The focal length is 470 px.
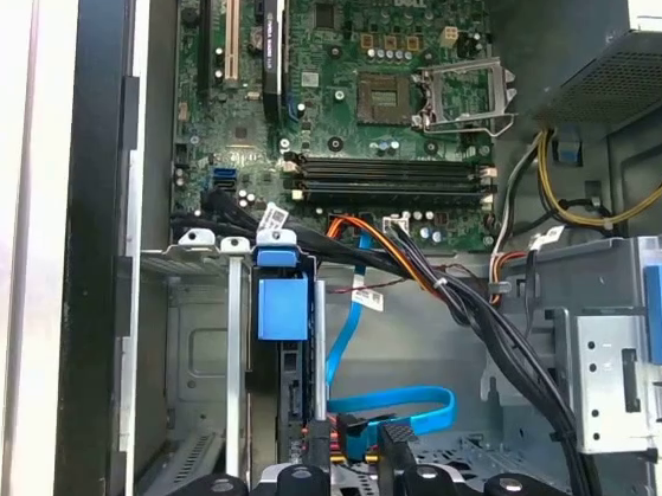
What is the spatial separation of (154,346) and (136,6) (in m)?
0.20

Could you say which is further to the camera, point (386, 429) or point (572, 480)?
point (572, 480)

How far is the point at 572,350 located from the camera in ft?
0.71

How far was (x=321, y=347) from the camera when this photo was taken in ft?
0.69

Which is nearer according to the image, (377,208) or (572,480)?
(572,480)

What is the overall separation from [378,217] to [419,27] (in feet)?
0.53

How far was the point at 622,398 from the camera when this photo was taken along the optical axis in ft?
0.69

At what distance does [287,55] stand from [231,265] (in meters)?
0.15

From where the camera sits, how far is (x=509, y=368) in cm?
24.8

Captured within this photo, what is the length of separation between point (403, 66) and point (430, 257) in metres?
0.15

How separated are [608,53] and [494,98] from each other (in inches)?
3.99

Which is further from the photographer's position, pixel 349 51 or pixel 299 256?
pixel 349 51

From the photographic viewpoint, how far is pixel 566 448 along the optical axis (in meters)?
0.23

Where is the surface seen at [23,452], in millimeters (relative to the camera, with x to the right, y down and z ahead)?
(-220, 146, 325)

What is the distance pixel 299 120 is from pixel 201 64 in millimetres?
83

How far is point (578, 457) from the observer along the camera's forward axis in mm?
226

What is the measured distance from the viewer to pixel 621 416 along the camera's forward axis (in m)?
0.21

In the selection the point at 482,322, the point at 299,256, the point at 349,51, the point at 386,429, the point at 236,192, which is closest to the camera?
the point at 386,429

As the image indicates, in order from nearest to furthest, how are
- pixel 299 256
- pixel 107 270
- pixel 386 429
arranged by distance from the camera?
pixel 386 429 < pixel 107 270 < pixel 299 256

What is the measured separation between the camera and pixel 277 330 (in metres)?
0.20

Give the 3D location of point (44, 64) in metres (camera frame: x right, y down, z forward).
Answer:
(-0.225, -0.144, 0.367)

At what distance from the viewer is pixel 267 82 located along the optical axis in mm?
293

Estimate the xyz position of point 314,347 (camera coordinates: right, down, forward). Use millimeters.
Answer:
(-8, 45, 211)
